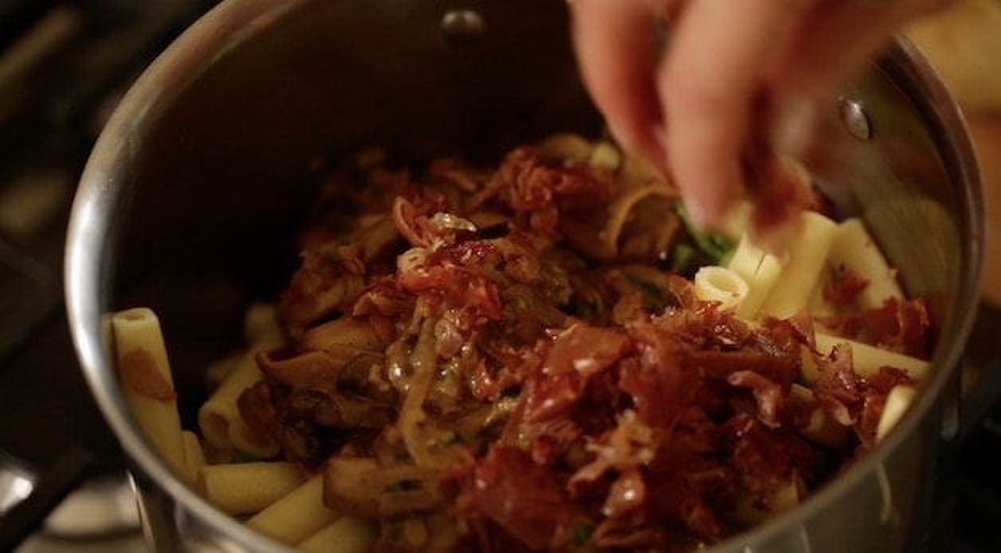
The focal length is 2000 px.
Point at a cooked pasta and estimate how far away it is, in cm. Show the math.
Position in the image: (149, 381)
Endpoints: (126, 309), (180, 474)
Size in pixels = √((180 − 126)² + (474 − 309)²) = 174 px
Real size ≈ 4.2 cm
Depth = focal length × real size ÷ size in pixels = 2000 × 4.2 ÷ 174 = 48.3 cm
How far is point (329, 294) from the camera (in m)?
0.546
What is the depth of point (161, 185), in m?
0.522
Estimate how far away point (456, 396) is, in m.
0.491
